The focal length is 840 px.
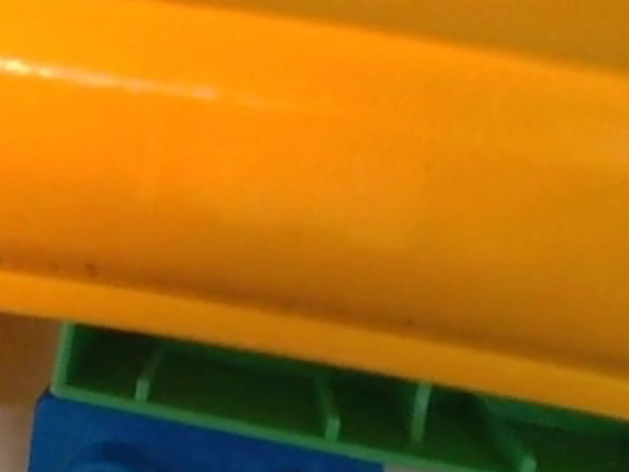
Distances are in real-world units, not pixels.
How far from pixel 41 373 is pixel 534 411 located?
52 millimetres

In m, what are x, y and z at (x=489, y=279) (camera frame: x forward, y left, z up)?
(0.053, -0.010, -0.003)

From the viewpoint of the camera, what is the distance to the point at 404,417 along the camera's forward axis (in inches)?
2.96

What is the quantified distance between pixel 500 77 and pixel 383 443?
0.037 meters

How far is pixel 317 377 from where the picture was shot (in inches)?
3.05

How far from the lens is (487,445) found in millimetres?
76

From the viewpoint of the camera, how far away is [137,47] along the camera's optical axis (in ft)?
0.142

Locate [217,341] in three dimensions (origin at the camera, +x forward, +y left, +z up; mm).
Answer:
(59, 7, -7)

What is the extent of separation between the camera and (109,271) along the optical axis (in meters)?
0.054

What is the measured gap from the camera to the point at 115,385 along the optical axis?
0.070 metres

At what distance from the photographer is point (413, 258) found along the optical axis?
0.171 feet

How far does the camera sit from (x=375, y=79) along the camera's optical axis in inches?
1.77

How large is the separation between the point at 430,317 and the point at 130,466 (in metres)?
0.031

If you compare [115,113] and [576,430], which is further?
[576,430]

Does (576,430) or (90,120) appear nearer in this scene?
(90,120)

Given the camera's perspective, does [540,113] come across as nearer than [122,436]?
Yes

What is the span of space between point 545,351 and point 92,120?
0.033 meters

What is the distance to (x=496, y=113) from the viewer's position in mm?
46

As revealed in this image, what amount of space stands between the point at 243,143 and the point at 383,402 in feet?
0.127

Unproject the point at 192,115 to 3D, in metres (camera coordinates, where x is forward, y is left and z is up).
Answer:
(0.045, 0.007, 0.007)

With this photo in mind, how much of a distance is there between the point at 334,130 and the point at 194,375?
35 millimetres
